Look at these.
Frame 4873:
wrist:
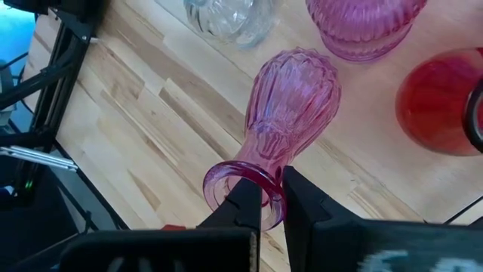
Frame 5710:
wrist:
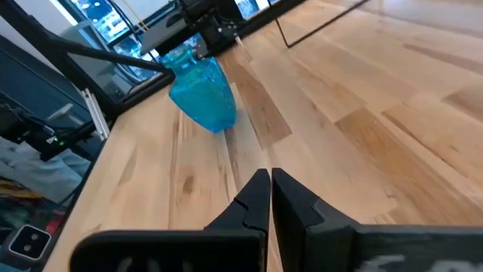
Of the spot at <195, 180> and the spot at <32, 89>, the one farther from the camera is the spot at <32, 89>.
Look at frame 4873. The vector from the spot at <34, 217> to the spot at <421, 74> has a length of one hundred nine inches.
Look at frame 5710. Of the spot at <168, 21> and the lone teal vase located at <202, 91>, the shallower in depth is the lone teal vase located at <202, 91>.
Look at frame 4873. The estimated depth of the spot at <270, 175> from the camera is four inches.
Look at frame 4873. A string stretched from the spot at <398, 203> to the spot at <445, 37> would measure nine inches.
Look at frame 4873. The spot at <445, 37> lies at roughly seven inches from the camera.
